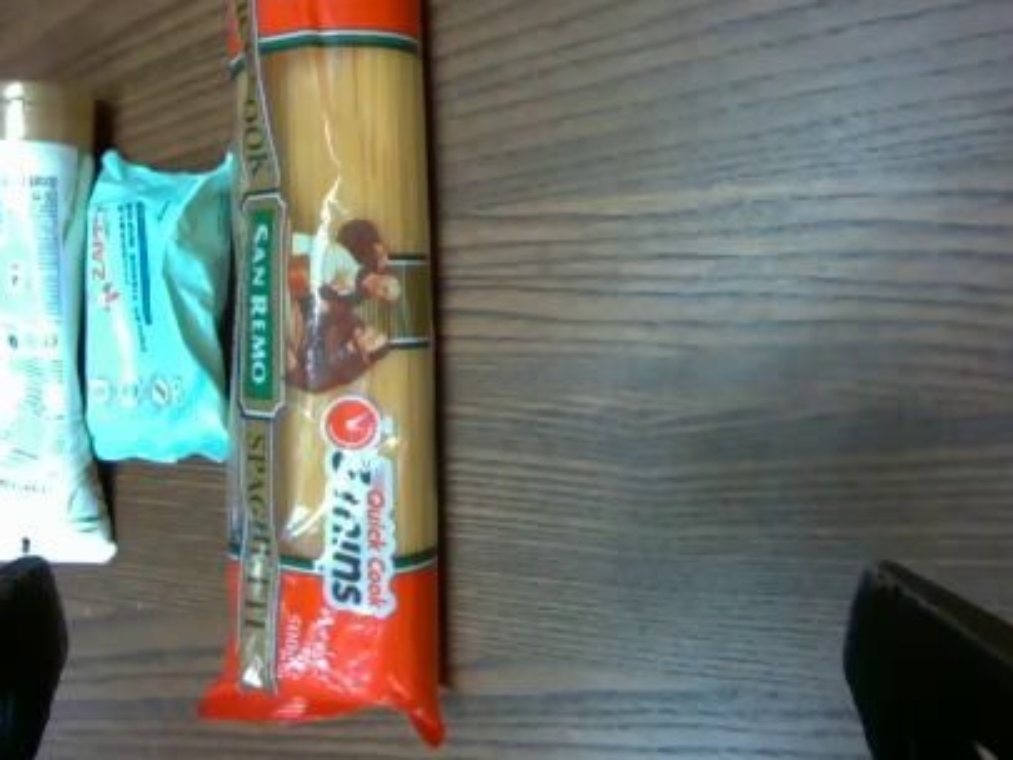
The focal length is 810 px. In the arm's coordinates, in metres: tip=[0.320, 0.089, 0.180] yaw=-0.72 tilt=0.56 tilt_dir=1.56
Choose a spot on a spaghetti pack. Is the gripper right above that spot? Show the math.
Spaghetti pack: pixel (333, 651)
Going straight down, the gripper lands at: (671, 405)
Offset right in the image ≈ -0.106 m
Offset up in the image ≈ -0.087 m
Image right, in the arm's axes = (cos(yaw), sin(yaw)) = (cos(-0.72), sin(-0.72)) = (0.752, -0.659)
Image up, in the arm's axes = (-sin(yaw), cos(yaw)) = (0.659, 0.752)
Move = offset right × image right + offset up × image up = -0.106 × (0.752, -0.659) + (-0.087) × (0.659, 0.752) = (-0.137, 0.004) m
Target = tip + move = (0.320, 0.089) + (-0.137, 0.004) = (0.183, 0.093) m
Distance to move = √((-0.137)² + 0.004²) = 0.137 m
Lined up (within 0.02 m)? 0.137 ≥ 0.02, so no
